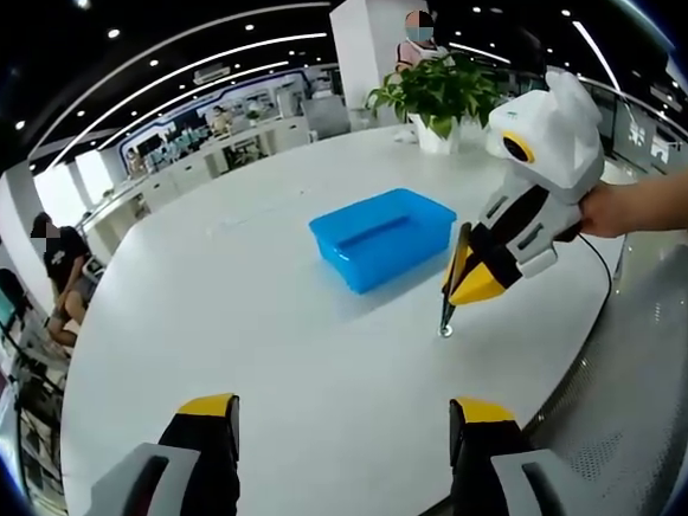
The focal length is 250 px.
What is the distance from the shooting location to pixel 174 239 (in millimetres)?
534

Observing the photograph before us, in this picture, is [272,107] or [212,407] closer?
[212,407]

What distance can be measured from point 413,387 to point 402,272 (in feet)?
0.488

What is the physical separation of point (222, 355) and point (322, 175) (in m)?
0.526

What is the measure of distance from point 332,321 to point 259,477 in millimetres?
183

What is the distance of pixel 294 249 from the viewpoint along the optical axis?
1.290ft

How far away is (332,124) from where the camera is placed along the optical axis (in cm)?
233.6

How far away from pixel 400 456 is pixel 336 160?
75.7 centimetres

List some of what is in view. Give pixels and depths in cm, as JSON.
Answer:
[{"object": "tweezers", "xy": [448, 310], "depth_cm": 20.8}]

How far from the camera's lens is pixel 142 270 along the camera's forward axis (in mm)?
456

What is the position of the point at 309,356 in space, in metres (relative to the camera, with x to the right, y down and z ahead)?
(-0.035, 0.100, 0.239)

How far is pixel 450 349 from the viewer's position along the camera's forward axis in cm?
21.7

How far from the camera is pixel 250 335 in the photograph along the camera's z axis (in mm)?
271

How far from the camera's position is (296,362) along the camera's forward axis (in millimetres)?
235

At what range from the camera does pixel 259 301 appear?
12.37 inches

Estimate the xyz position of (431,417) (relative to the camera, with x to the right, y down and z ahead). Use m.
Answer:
(0.074, 0.133, 0.170)

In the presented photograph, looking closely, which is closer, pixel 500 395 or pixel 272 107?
pixel 500 395

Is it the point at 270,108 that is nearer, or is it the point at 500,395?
the point at 500,395
